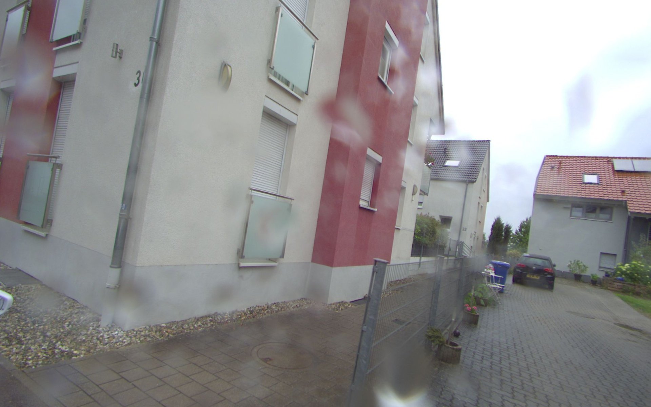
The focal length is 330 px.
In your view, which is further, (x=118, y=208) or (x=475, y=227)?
(x=475, y=227)

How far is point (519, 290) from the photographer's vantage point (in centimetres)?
1418

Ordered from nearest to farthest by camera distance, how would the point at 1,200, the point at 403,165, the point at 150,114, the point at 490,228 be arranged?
the point at 150,114
the point at 1,200
the point at 403,165
the point at 490,228

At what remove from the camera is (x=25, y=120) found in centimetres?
592

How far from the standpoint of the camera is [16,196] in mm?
5776

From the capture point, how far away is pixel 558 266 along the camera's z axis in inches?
968

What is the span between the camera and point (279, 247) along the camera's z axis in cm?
593

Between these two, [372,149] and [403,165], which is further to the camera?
[403,165]

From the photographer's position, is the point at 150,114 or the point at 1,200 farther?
the point at 1,200

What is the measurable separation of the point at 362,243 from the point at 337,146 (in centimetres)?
223

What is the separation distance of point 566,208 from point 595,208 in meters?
2.84

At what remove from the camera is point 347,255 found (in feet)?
23.3

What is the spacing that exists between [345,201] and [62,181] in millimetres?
4645

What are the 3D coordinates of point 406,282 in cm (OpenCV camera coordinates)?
(278, 235, 1170)

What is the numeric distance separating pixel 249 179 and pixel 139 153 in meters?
1.58

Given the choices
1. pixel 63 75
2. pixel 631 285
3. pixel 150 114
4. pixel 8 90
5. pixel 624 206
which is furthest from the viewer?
pixel 624 206

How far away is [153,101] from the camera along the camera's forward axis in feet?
12.8

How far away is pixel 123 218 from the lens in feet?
12.4

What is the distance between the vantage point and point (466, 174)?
2449 centimetres

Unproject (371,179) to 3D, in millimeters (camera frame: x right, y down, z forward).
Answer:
(1075, -768, 8043)

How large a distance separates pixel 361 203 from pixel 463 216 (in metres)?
18.3

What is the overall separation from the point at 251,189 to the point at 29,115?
174 inches

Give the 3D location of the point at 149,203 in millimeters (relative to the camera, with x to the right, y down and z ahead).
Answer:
(-2043, -103, 3836)
